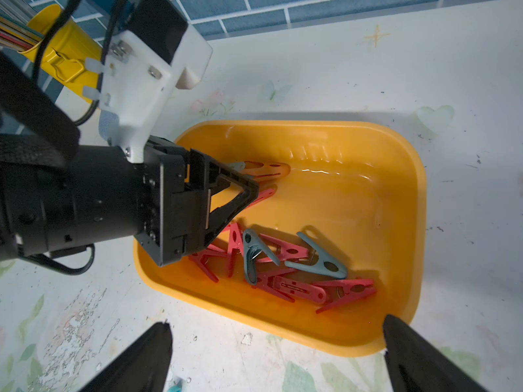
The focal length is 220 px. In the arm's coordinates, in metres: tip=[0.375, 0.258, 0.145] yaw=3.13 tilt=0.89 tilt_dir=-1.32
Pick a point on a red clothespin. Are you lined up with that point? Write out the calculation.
Red clothespin: pixel (304, 290)
Going straight down, the gripper lands at: (308, 314)
Error right in the picture ≈ -0.005 m
Error up in the picture ≈ 0.018 m
Picture right, in the arm's axes = (cos(yaw), sin(yaw)) = (cos(3.13), sin(3.13)) = (-1.000, 0.012)
Picture up, in the arm's axes = (-sin(yaw), cos(yaw)) = (-0.012, -1.000)
Move = error right · picture right + error up · picture up = -0.005 · (-1.000, 0.012) + 0.018 · (-0.012, -1.000) = (0.005, -0.018) m
Goal = tip + move = (0.375, 0.258) + (0.005, -0.018) = (0.380, 0.240) m
Length of the move = √(0.005² + (-0.018)²) = 0.019 m
Lined up (within 0.02 m)? 0.019 < 0.02, so yes
